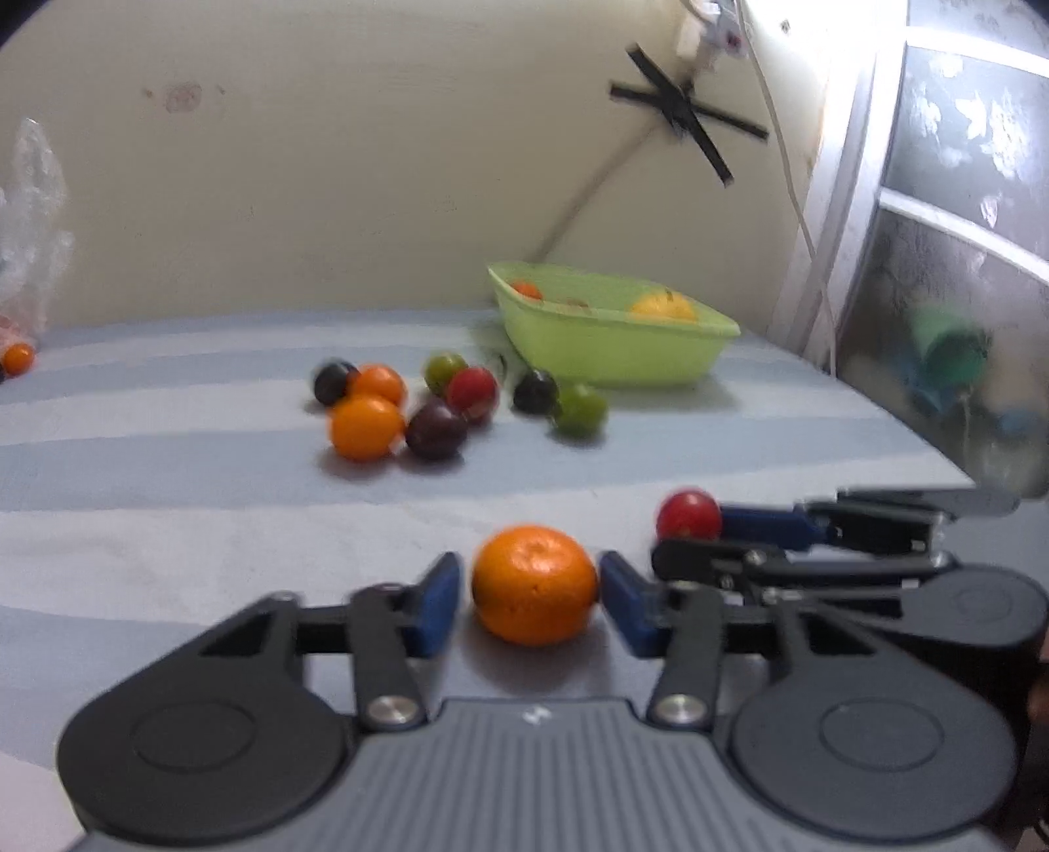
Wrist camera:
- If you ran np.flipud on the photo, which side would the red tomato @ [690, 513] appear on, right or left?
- right
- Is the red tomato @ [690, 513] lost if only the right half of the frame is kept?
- no
